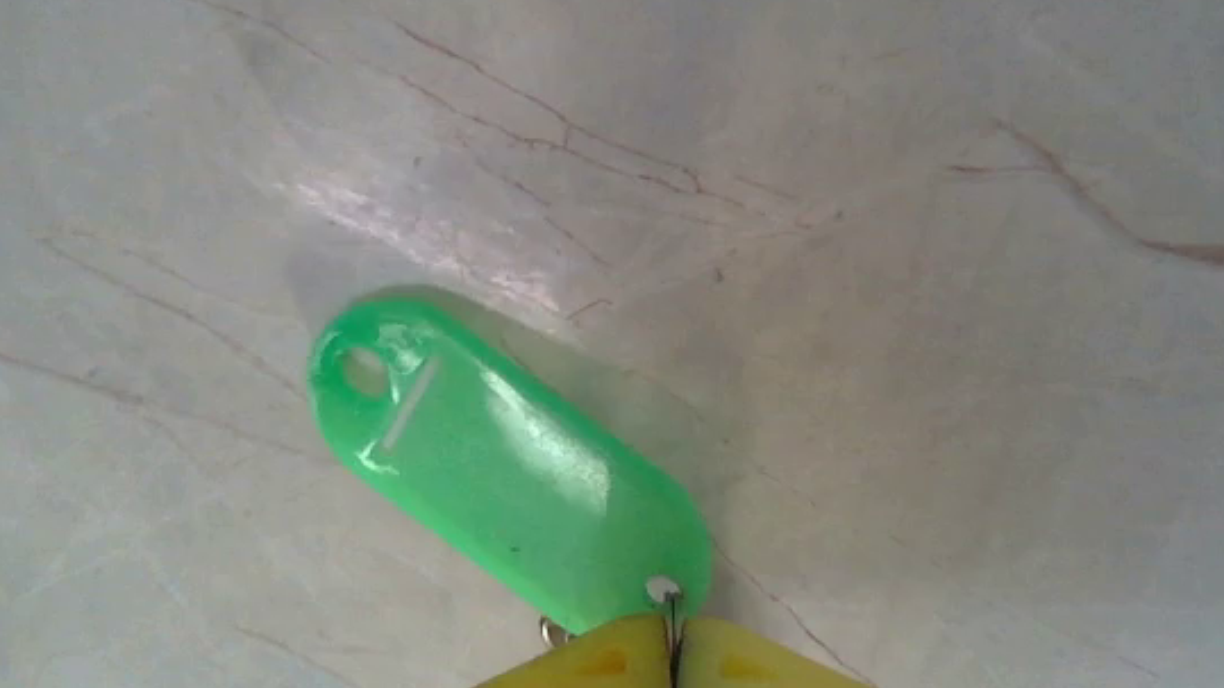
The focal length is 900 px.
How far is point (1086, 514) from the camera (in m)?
0.09
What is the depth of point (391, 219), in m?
0.09
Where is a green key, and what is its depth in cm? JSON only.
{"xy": [509, 464], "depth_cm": 9.6}
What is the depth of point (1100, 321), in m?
0.08
